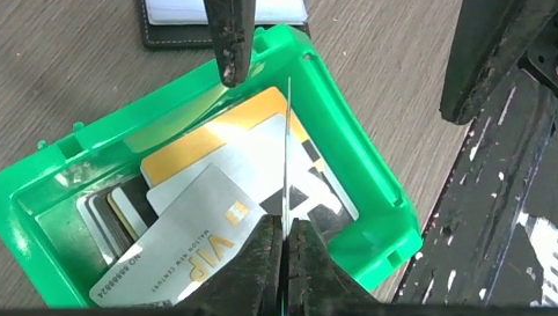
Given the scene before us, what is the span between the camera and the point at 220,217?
0.817ft

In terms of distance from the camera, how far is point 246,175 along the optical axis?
259 mm

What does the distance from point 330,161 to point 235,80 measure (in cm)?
16.0

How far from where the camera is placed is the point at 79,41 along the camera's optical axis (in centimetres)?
26.8

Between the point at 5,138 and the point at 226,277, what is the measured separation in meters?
0.196

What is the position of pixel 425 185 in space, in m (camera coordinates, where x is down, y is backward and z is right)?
(0.019, -0.331, 0.098)

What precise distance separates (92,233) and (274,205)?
0.299ft

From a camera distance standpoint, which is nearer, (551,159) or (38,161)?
(38,161)

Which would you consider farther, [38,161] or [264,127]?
[264,127]

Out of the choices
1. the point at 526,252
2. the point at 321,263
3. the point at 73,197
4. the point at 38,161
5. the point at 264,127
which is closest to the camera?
the point at 321,263

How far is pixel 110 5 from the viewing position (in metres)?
0.278

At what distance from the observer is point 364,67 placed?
1.089ft

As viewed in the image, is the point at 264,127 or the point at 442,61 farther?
the point at 442,61

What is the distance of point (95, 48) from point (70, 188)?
8.8 cm

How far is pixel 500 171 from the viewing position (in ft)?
1.169

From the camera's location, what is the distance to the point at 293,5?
1.012ft

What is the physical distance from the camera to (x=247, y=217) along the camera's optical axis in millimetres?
254

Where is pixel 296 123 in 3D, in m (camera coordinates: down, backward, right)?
(-0.019, -0.277, 0.010)

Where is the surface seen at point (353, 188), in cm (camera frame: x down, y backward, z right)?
(1.7, -28.0, 4.2)

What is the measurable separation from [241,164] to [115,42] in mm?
98

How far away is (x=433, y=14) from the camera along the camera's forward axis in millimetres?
365

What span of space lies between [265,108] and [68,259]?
124 millimetres

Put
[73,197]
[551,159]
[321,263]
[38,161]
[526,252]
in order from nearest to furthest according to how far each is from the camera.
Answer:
[321,263] < [38,161] < [73,197] < [526,252] < [551,159]
